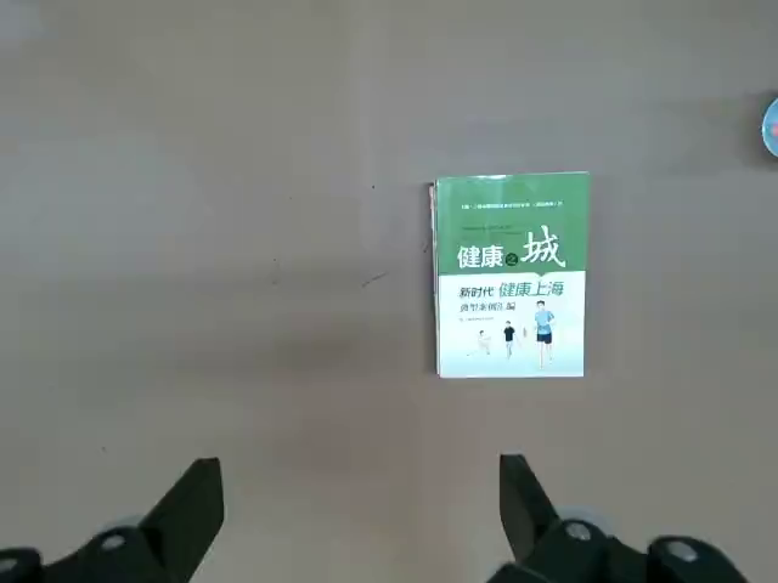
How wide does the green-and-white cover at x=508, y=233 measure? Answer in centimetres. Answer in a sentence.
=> The width across the green-and-white cover at x=508, y=233 works out to 17.5 centimeters.
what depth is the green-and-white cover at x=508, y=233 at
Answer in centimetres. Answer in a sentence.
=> The depth at the green-and-white cover at x=508, y=233 is 54.3 centimeters.
